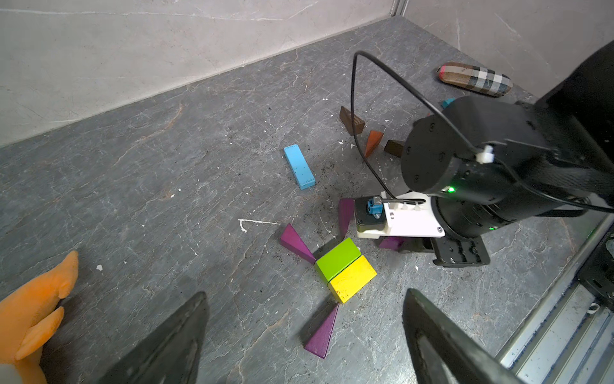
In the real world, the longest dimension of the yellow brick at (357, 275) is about 2.4 inches.
